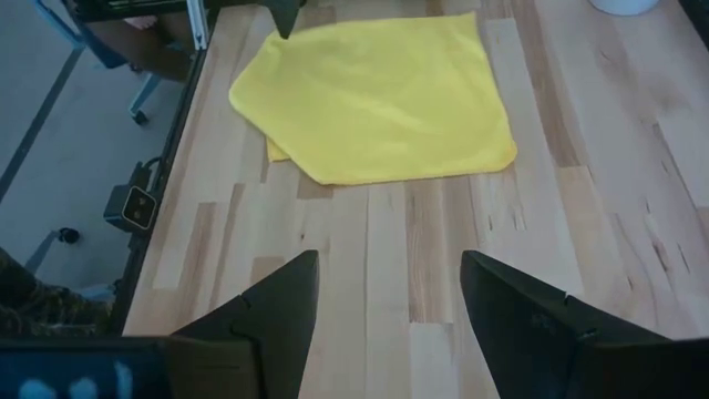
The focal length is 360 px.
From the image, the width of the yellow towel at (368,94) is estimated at 14.0 in.
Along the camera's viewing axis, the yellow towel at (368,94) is 20.0 in out.
